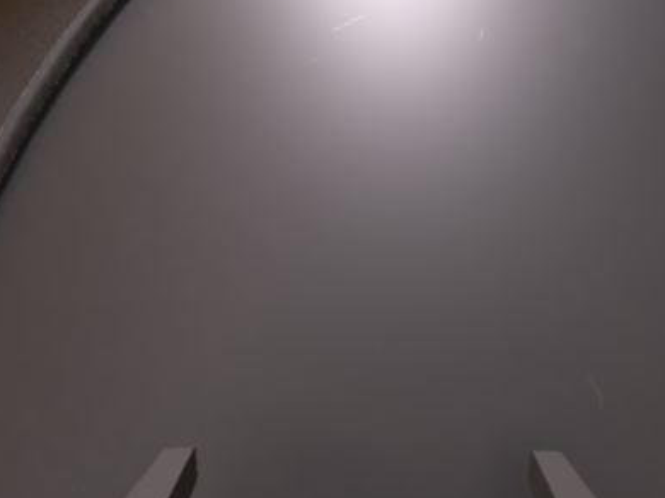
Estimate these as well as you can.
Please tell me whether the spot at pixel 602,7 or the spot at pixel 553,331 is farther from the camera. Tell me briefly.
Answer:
Farther: the spot at pixel 602,7
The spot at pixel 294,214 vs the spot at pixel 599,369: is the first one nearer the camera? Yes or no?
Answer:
no
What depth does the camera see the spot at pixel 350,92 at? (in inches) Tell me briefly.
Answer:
About 6.1 inches.
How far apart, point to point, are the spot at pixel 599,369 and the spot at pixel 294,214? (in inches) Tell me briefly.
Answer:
Around 3.4 inches, point to point.
